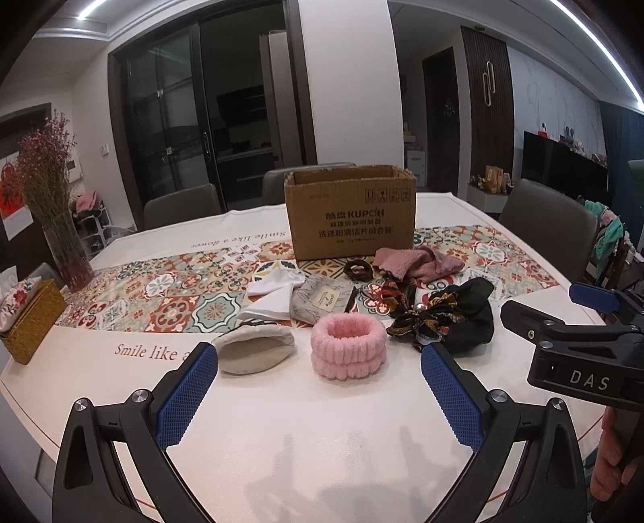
Of the pink cloth at 416,262 and the table at 302,434, the one nearer the lens is the table.
Of the dark scrunchie at 358,268 and the pink fuzzy headband at 347,351, the one nearer the lens is the pink fuzzy headband.
Of the black patterned scarf at 447,316 and the open cardboard box at 349,215, the one nearer the lens is the black patterned scarf.
Of the grey pouch at 322,299 and the spot at pixel 419,82, the one nearer the lens is the grey pouch at 322,299.
Of the beige pouch at 253,349 and the spot at pixel 402,260, the one nearer the lens is the beige pouch at 253,349.
Of the spot at pixel 179,420 and the spot at pixel 155,326, the one nearer the lens is the spot at pixel 179,420.
